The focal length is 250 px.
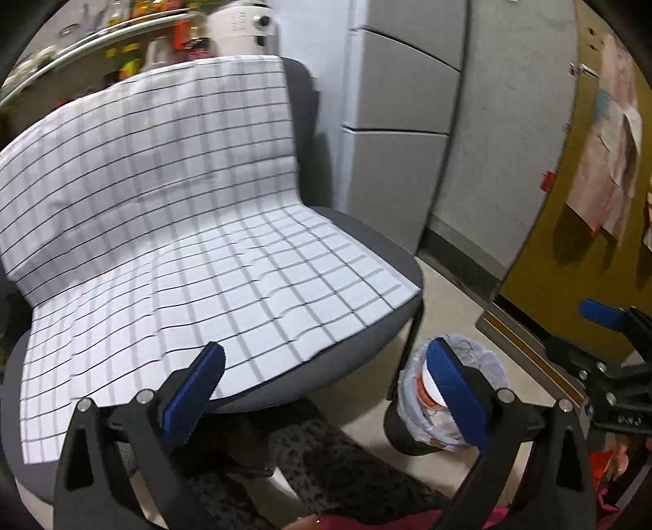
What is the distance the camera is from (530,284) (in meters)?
0.723

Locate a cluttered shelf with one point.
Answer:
[102, 32]

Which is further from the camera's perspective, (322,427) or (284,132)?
(284,132)

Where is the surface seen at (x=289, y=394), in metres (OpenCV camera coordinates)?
(-0.037, 0.126, 0.240)

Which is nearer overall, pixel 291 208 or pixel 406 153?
pixel 291 208

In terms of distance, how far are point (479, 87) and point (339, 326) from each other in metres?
1.019

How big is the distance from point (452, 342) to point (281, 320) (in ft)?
1.358

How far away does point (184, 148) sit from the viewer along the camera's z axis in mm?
365

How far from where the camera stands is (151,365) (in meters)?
0.220

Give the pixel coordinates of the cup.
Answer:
(428, 387)

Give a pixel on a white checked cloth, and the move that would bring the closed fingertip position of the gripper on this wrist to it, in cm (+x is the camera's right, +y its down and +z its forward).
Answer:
(183,244), offset (-26.8, -9.1, 29.3)

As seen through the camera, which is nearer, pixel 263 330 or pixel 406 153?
pixel 263 330

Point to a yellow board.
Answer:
(571,253)

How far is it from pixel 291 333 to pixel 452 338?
40.5 centimetres

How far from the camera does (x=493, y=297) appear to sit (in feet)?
3.087

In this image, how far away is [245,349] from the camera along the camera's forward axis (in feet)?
0.858

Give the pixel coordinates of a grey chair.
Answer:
(366,236)

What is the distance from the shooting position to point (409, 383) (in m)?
0.433

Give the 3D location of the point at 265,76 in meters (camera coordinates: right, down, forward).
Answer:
(-0.120, -0.400, 0.385)

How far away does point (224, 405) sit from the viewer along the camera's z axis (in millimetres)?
215

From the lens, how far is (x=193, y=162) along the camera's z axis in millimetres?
388

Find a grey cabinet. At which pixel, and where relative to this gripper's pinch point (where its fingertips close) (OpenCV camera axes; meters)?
(399, 102), offset (0.202, -0.494, 0.405)

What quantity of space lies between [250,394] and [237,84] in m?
0.518
